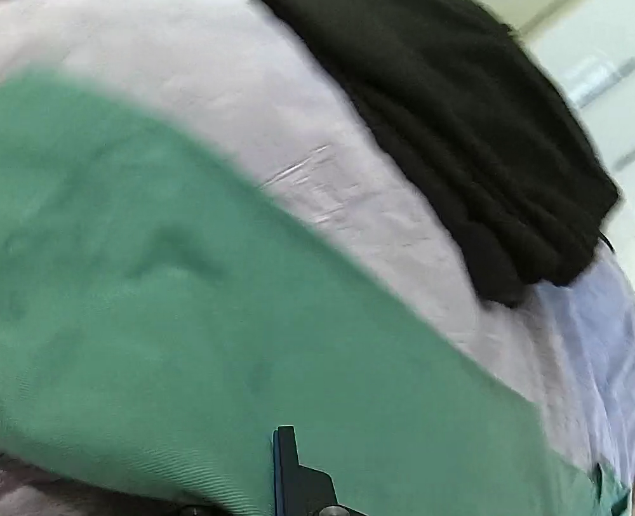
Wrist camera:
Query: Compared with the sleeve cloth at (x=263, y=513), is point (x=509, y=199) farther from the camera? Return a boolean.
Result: True
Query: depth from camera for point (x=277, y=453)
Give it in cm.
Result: The camera is 10.0 cm from point (x=277, y=453).
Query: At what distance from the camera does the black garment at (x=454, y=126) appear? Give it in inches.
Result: 13.8 in from the camera.
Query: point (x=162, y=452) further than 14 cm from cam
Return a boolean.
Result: False
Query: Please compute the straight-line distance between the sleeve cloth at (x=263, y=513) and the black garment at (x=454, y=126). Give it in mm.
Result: Looks like 364 mm.
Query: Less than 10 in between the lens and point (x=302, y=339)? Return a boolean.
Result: True
